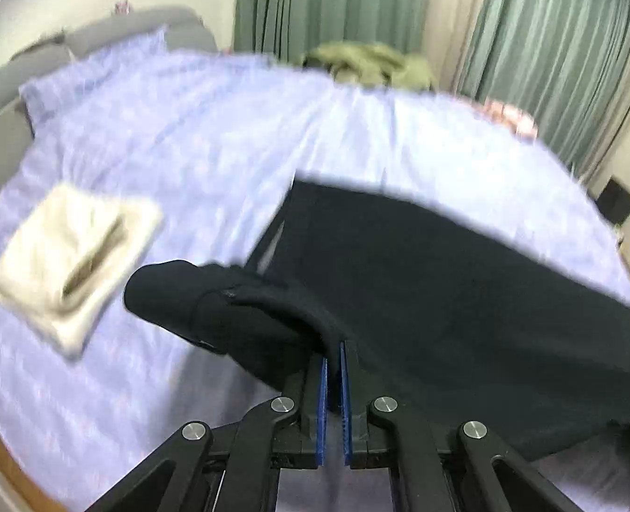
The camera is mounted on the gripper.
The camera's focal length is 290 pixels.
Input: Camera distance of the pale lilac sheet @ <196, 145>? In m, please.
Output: 0.522 metres
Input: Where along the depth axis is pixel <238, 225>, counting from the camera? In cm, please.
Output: 39.4 centimetres
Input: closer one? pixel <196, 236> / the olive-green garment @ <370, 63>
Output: Pixel <196, 236>
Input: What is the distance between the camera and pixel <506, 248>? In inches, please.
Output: 15.6 inches
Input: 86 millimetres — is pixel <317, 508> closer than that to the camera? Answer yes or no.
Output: No
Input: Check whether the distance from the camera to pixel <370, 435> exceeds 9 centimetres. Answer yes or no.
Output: No
